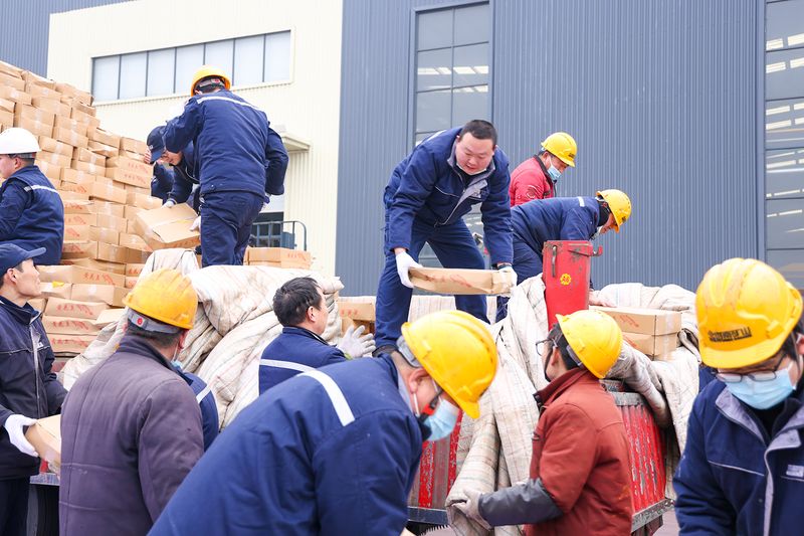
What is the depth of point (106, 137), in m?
9.512
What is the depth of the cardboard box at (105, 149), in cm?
943.0
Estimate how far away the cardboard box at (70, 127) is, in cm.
920.3
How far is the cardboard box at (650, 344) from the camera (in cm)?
568.8
